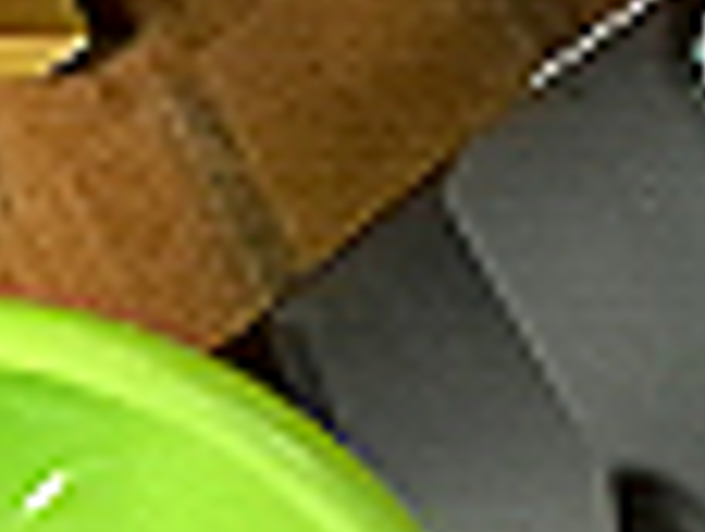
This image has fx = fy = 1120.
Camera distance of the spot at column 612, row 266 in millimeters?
~528 mm

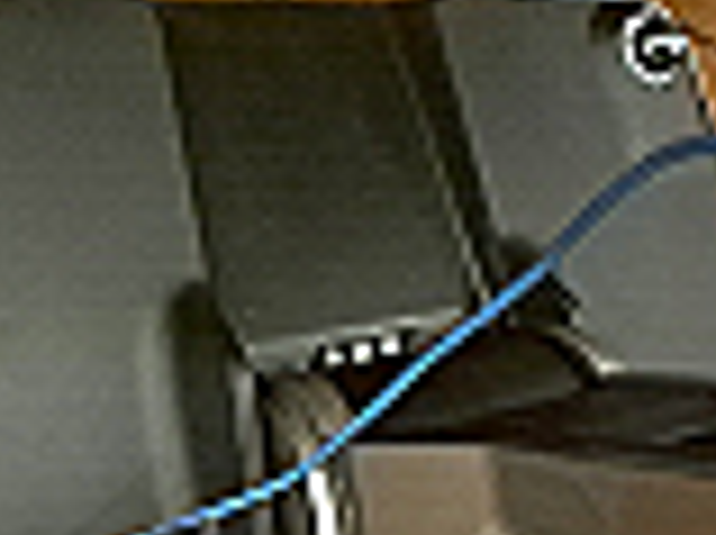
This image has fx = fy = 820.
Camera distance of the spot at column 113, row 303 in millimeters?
~418 mm

